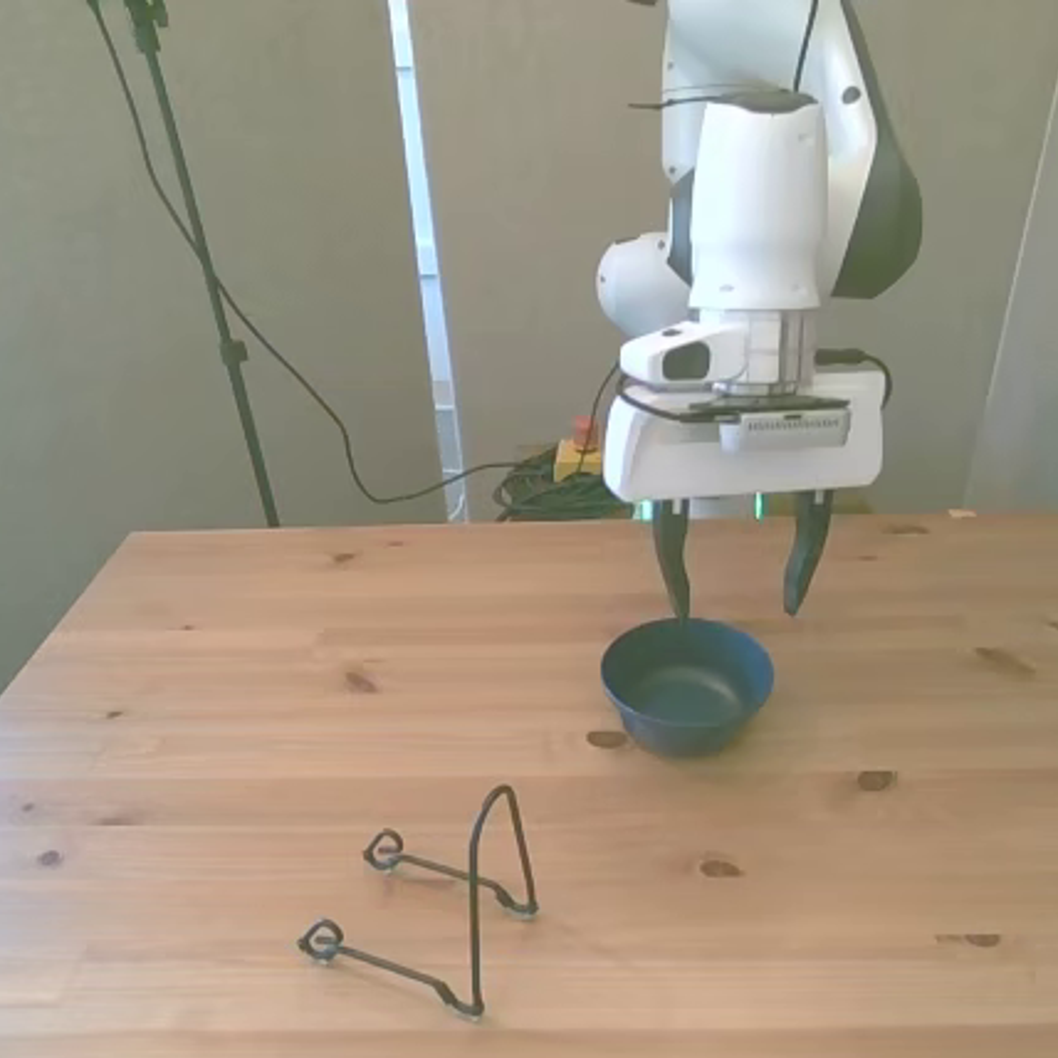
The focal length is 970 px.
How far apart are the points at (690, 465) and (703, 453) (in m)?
0.012
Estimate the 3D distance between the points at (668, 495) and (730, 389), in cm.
8.2
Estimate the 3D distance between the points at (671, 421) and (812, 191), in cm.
16.3
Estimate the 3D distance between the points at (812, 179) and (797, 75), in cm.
23.2
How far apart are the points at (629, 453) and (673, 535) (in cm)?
7.2
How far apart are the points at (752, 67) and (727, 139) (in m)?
0.245
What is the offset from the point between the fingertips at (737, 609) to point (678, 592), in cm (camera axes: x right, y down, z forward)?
-4.7, -1.3, -2.6
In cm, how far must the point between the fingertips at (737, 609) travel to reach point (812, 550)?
6.9
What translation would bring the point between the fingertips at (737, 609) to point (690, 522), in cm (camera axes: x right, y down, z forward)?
-4.0, -6.1, -4.2
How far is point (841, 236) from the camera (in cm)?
66.9
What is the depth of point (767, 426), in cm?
66.2
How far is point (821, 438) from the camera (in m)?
0.671
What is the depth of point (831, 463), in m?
0.678
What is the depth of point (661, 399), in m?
0.627
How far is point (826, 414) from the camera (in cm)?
66.9
